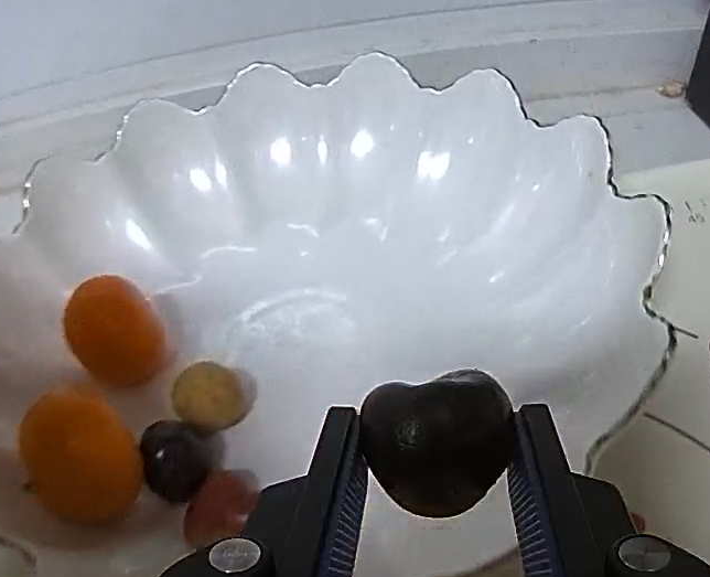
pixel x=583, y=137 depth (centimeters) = 26.6
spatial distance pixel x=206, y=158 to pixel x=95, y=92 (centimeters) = 13.1
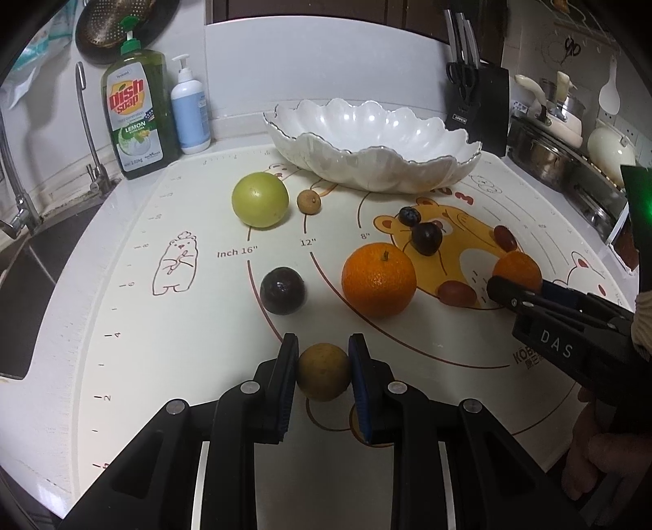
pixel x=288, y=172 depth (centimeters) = 29.3
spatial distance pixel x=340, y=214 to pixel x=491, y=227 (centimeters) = 18.0
